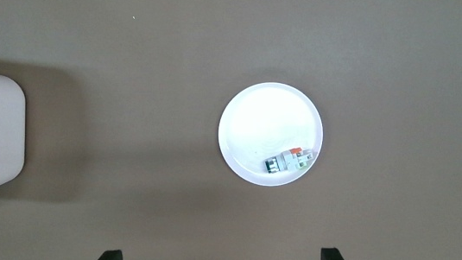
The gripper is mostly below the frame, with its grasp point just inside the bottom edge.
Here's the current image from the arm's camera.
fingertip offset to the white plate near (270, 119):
Right 61 mm / up 34 mm / forward 441 mm
